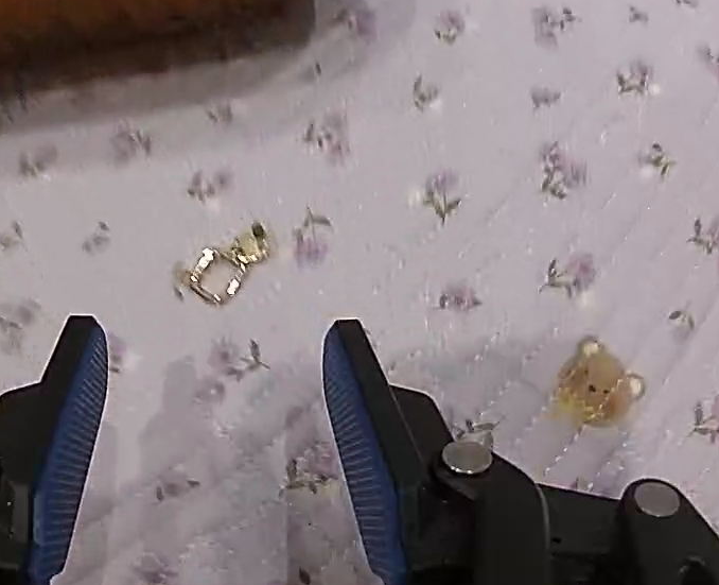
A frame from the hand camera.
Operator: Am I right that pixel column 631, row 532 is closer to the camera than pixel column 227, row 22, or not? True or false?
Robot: True
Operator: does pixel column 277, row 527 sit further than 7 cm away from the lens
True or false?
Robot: True
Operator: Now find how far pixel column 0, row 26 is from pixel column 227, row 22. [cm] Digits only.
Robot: 9
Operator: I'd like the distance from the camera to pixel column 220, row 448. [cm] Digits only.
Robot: 16
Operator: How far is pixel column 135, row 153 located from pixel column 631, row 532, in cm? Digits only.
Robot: 19
